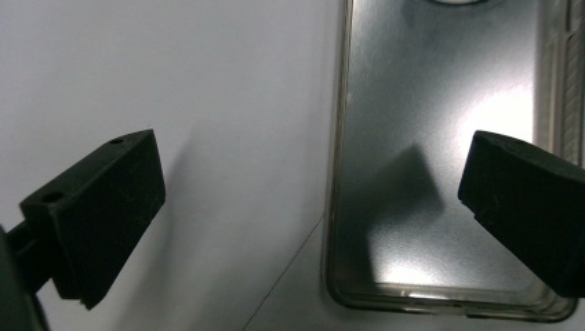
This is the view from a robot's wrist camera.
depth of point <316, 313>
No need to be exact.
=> ~10 centimetres
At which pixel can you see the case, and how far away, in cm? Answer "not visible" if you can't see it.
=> <442, 130>, 11 centimetres
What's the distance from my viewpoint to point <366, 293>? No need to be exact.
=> ~10 centimetres
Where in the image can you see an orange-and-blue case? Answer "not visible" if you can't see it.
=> not visible
